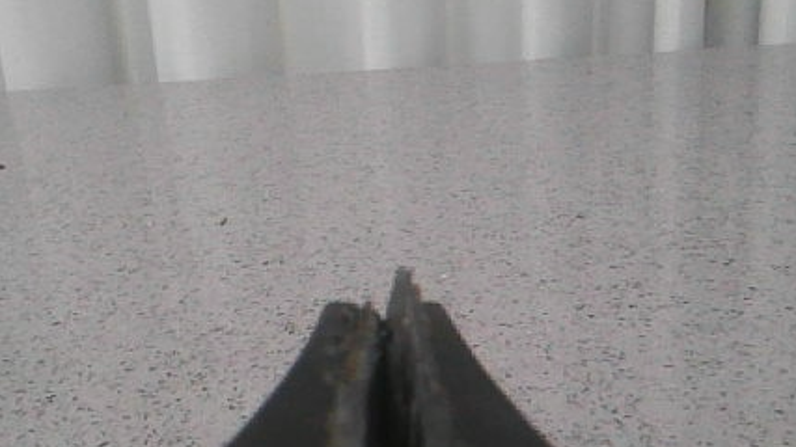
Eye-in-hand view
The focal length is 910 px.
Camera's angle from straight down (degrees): 67 degrees
